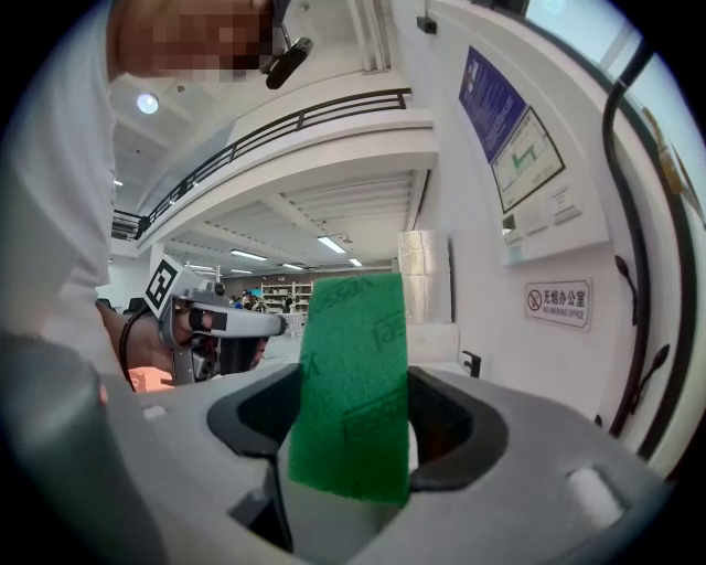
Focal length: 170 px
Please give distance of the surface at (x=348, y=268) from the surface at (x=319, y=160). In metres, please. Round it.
4.7 m
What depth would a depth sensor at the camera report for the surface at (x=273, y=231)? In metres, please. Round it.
3.4 m
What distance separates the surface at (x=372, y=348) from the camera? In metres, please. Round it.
0.1 m
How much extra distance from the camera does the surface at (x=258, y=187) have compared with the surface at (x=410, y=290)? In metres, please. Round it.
0.4 m
